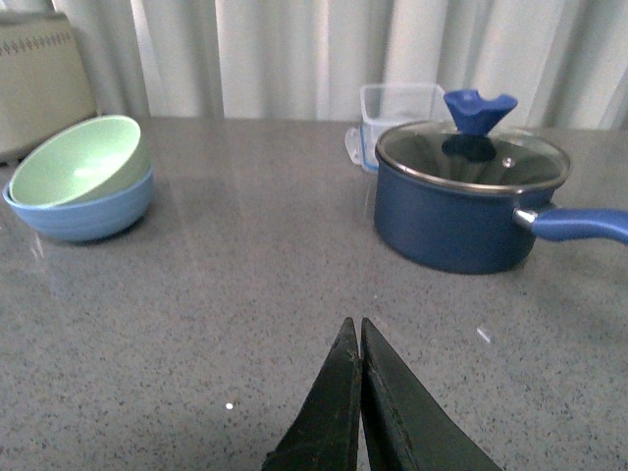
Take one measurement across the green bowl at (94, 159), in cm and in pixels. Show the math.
True span: about 13.4 cm
Edge pixels: (8, 187), (144, 142)
Span in the image = sqrt((144 - 8)^2 + (187 - 142)^2) = 143 px
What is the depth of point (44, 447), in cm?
22.1
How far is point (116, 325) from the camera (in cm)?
29.8
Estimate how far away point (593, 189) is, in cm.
50.4
